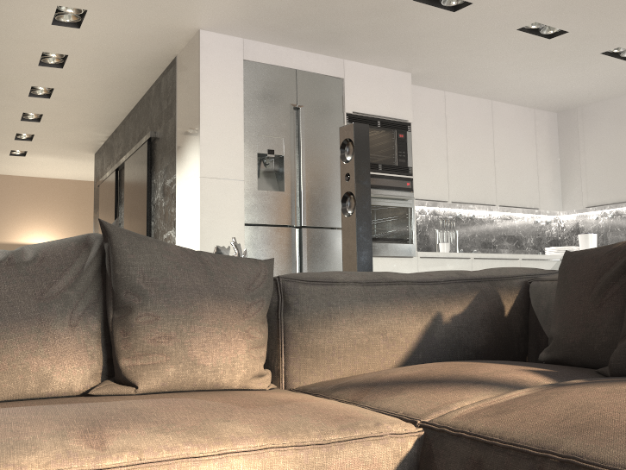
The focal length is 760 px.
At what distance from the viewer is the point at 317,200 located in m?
5.66

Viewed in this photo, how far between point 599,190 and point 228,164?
388cm

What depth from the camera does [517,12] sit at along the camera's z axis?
4.95 meters

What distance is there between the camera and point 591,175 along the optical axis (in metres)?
7.29

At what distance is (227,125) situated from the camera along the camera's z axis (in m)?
5.31

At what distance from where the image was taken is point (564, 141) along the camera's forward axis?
24.9 feet

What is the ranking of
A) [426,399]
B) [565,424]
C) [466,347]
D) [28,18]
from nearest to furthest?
[565,424]
[426,399]
[466,347]
[28,18]

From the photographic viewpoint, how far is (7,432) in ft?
4.02

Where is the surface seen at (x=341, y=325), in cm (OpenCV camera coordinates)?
(8, 25, 207)

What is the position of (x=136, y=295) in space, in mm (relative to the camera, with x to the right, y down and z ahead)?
(-375, 128, 1657)

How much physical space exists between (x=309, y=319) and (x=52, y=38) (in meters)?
4.16

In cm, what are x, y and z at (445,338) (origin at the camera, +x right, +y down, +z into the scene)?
(38, 30, 215)

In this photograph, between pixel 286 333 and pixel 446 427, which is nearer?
pixel 446 427

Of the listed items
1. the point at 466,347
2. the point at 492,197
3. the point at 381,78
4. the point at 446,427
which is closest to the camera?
the point at 446,427

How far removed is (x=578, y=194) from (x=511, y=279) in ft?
18.0

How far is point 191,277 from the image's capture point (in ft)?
5.70

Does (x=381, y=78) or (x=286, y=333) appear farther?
(x=381, y=78)

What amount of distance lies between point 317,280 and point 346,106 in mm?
3943

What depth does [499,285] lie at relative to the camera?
7.66 feet

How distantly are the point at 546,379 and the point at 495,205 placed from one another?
222 inches

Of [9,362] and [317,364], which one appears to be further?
[317,364]

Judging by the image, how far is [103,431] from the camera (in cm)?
125

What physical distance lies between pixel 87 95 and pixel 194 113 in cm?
201
